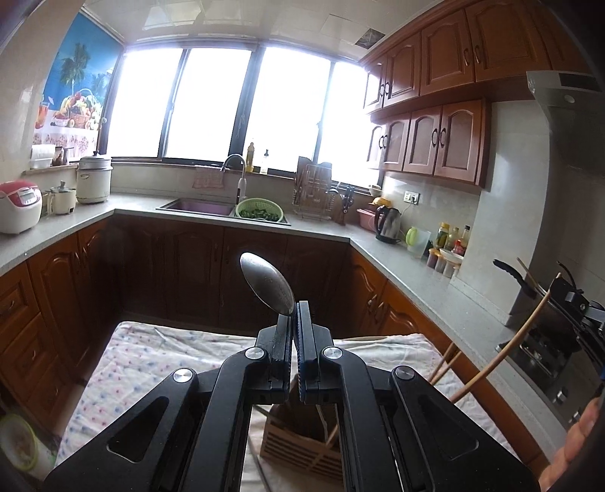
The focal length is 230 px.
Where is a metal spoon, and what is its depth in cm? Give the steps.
Position in the image: (267, 282)
Edge pixels: (256, 294), (279, 271)
Span in the image = sqrt((279 - 256)^2 + (294 - 271)^2) = 33 px
Actual span: about 1.4 cm
Distance from the camera = focal length * actual span / span in the image = 230 * 1.4 / 33 = 9.8 cm
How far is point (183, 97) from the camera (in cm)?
154.7
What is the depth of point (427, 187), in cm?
140.0
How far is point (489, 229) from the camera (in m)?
0.691
